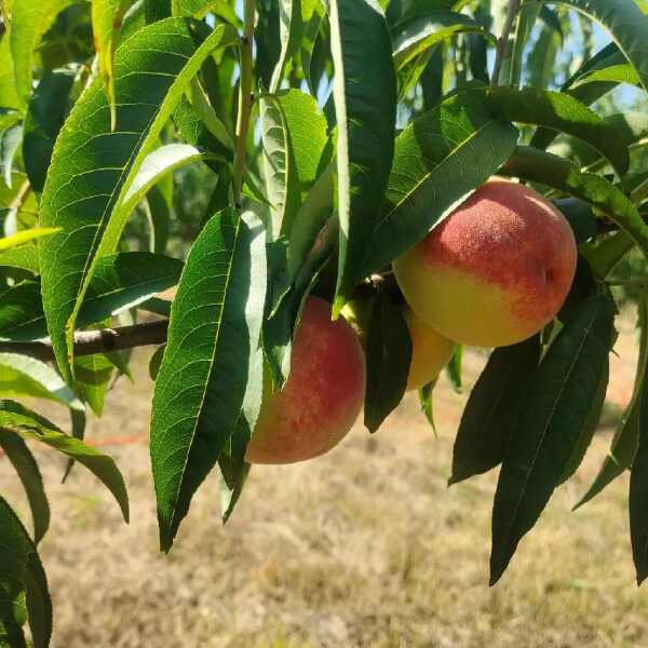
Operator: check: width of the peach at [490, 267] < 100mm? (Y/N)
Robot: Y
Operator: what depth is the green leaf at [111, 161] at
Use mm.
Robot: 430
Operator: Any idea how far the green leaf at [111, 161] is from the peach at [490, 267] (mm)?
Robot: 151
